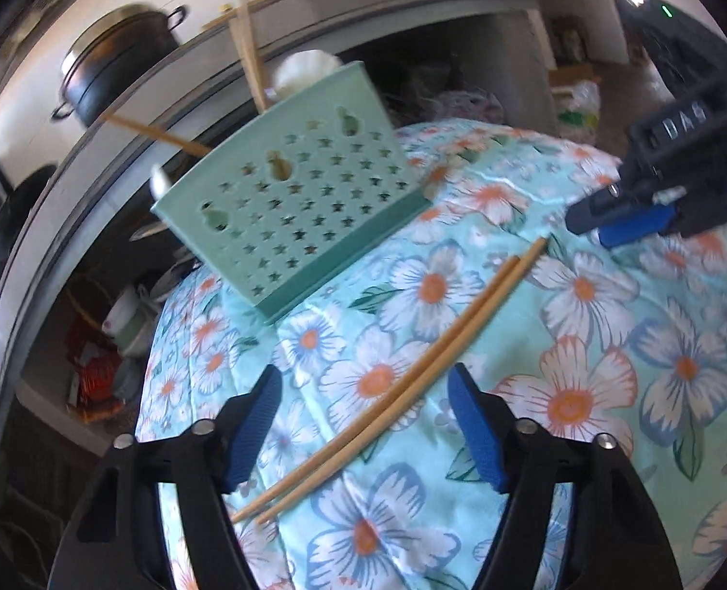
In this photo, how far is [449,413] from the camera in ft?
0.41

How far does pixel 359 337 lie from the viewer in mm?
176

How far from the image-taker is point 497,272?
0.16 metres

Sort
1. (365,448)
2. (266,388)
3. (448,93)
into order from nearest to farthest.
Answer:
(266,388) → (365,448) → (448,93)

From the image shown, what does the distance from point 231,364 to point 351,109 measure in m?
0.22

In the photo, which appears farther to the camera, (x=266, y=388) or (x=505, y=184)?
(x=505, y=184)

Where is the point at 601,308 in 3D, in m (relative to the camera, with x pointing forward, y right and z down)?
(0.113, 0.119, 0.007)

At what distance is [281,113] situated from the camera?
0.17 m

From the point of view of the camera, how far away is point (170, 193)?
0.16m

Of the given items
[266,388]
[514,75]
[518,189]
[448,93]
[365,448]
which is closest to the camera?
[266,388]

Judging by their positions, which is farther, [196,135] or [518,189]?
[196,135]

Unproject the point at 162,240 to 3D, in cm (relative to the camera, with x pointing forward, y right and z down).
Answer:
(79.0, -65.0, -17.6)

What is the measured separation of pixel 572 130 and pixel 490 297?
822 millimetres

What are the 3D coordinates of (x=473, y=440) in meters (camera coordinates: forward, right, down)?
(0.081, 0.034, 0.046)

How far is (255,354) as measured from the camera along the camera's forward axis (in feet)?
0.72

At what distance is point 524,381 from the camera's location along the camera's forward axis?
0.12m

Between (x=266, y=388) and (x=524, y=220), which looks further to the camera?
(x=524, y=220)

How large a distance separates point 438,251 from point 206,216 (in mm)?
162

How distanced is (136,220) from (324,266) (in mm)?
815

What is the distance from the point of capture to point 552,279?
0.467 ft

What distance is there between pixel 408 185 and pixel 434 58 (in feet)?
1.89

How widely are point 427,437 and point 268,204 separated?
0.18 metres

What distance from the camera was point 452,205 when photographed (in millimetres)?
220
